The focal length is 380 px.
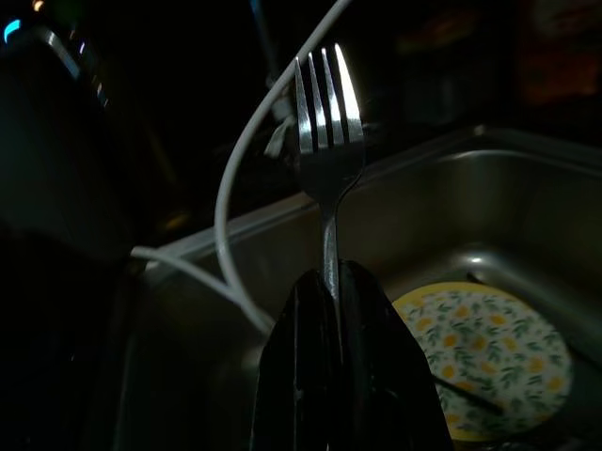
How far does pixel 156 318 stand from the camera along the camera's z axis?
419 mm

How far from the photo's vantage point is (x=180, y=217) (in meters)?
0.500

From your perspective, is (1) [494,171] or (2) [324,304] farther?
(1) [494,171]

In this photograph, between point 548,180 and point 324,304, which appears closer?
point 324,304

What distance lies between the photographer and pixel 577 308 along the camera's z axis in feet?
1.473

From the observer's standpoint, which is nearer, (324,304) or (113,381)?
(324,304)

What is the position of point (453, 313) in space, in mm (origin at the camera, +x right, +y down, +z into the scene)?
(194, 120, 483)

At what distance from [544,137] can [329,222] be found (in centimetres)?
44.8

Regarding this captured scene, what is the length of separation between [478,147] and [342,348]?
0.484 meters

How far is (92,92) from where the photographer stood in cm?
42.9

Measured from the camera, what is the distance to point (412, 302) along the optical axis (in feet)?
1.673

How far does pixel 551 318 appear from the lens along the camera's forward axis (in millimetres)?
460

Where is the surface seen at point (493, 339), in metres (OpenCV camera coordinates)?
(0.225, 0.141, 0.442)

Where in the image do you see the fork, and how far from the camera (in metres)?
[327,122], 0.141 metres

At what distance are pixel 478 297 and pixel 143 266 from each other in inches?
16.66

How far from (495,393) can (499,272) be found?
0.204 meters

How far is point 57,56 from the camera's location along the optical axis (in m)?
0.388

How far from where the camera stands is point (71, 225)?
379 millimetres
